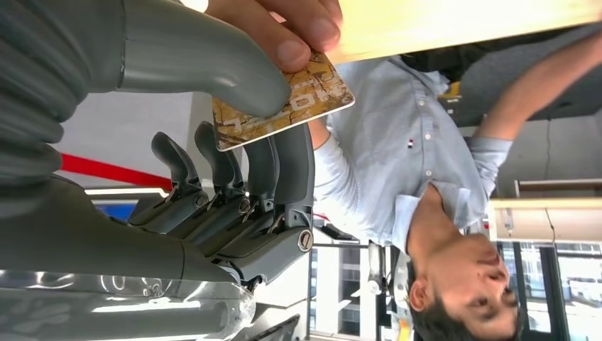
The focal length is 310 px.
What's the distance to the surface at 436,177 from the camera position (inches)?
Answer: 24.4 inches
Need depth of the surface at 390,165 from the camera. (Unit: inches)
Answer: 24.5 inches
Depth of the surface at 431,195 from the viewer (inches)?
Answer: 24.1 inches
How far is the surface at 433,151 from me, looking through this camera (inches)?
Answer: 24.5 inches
Give me the direct distance from the surface at 431,195 to the surface at 390,165. (Unit: inches)
Answer: 4.0 inches
Estimate the real-world distance between the surface at 433,151 and the surface at 436,177. (Unit: inches)
Answer: 2.1 inches
